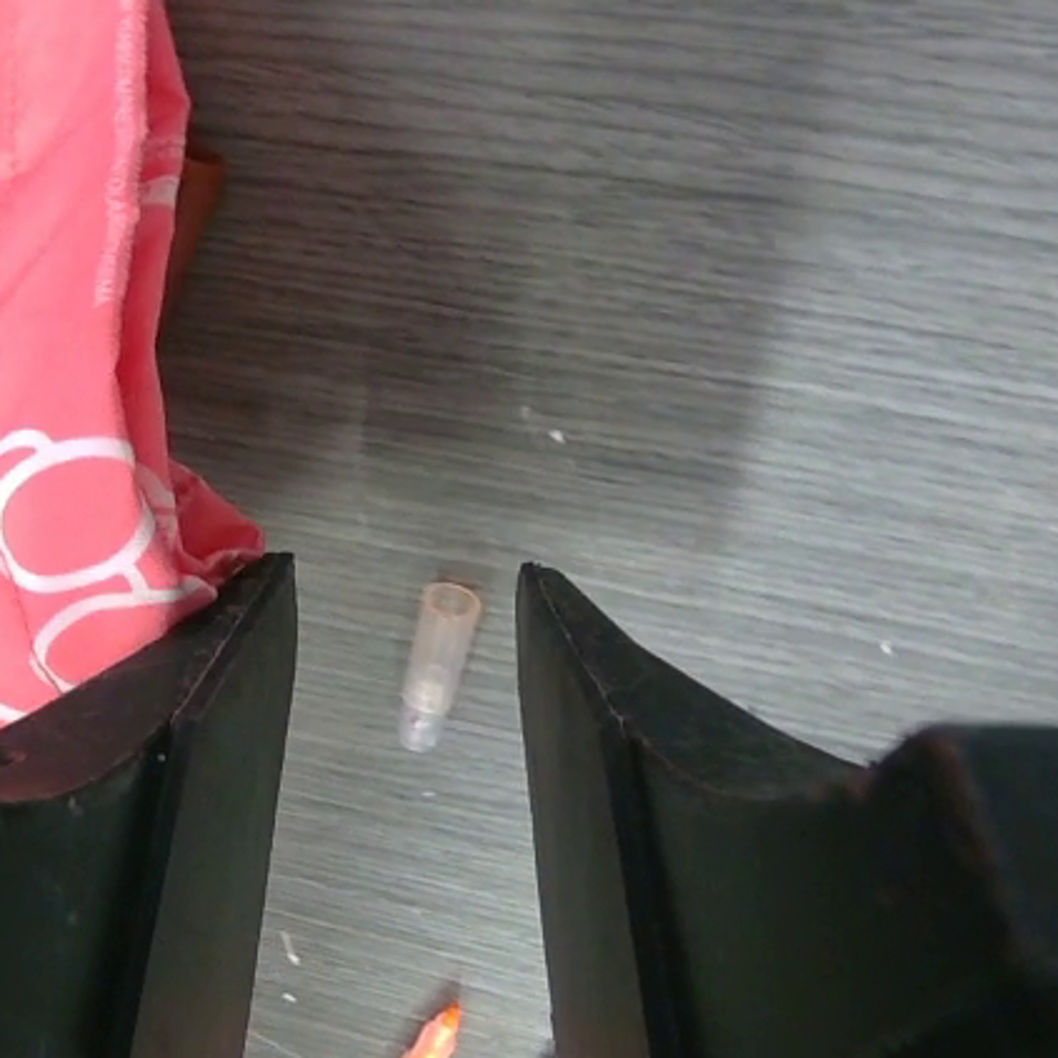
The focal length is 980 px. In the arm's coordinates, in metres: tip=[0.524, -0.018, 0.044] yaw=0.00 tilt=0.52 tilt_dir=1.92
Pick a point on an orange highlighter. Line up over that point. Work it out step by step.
Orange highlighter: pixel (446, 1024)
Going straight down, the gripper lands at: (424, 523)
Error right in the image ≈ 0.005 m
Error up in the image ≈ -0.128 m
Image right, in the arm's axes = (cos(yaw), sin(yaw)) = (cos(0.00), sin(0.00)) = (1.000, 0.000)
Image up, in the arm's axes = (-sin(yaw), cos(yaw)) = (0.000, 1.000)
Move = error right × image right + error up × image up = 0.005 × (1.000, 0.000) + (-0.128) × (0.000, 1.000) = (0.005, -0.128) m
Target = tip + move = (0.524, -0.018) + (0.005, -0.128) = (0.529, -0.146) m
Distance to move = √(0.005² + (-0.128)²) = 0.128 m
Lined up before moving (within 0.02 m)? 0.128 ≥ 0.02, so no
